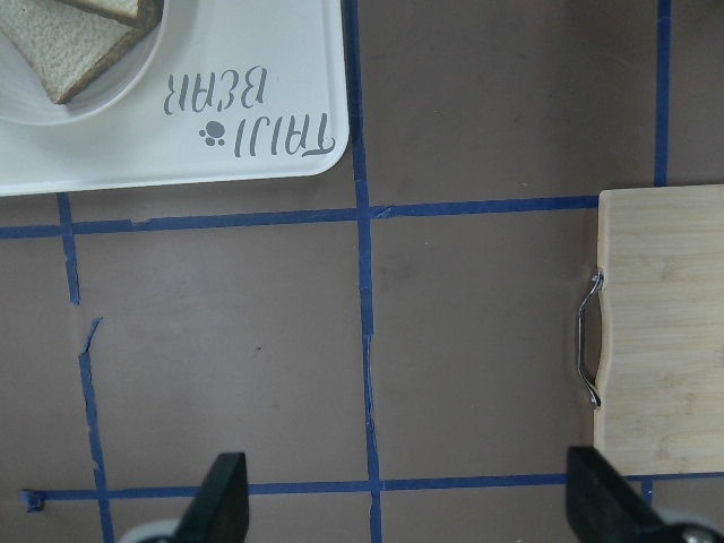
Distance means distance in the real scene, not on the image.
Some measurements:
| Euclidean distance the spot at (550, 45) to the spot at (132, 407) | 45.5 centimeters |
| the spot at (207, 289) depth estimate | 43.7 centimeters |
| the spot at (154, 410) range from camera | 45.3 centimeters |
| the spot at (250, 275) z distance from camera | 43.5 centimeters |
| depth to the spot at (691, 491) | 45.7 centimeters |
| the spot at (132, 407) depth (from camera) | 45.3 centimeters |
